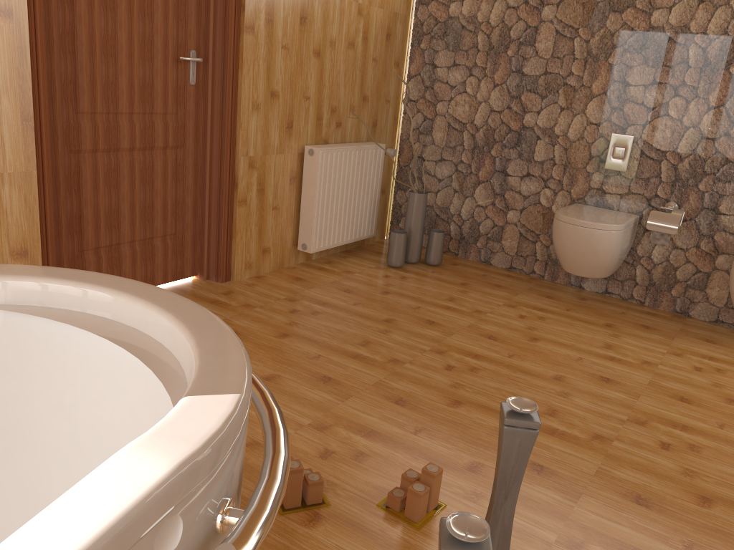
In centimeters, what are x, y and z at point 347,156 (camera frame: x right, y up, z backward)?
(-11, 69, -370)

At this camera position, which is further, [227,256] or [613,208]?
[613,208]

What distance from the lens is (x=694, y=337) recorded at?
325 cm

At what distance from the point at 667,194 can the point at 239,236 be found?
7.61 ft

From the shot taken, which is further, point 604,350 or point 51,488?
point 604,350

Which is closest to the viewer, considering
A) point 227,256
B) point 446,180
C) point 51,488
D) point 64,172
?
point 51,488

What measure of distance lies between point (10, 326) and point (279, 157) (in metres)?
2.32

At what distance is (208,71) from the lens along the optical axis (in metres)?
3.00

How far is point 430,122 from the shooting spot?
13.7 ft

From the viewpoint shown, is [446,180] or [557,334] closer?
[557,334]

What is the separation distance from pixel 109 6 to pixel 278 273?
1.56 metres

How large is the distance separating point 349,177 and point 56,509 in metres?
3.24

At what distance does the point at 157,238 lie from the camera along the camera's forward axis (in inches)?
121

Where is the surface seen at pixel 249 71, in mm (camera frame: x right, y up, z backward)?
(-565, 983, -3065)

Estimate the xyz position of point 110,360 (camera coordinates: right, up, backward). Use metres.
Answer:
(-0.48, -0.16, -1.18)

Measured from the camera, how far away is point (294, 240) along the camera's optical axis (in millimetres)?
3688

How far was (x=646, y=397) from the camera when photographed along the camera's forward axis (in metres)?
2.54

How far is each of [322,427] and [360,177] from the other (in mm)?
2098

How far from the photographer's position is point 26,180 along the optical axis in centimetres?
230

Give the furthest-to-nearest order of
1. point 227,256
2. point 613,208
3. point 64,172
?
point 613,208 > point 227,256 > point 64,172

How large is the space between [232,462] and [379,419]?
138 cm

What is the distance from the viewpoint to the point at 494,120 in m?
3.92

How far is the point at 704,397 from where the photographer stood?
259 centimetres
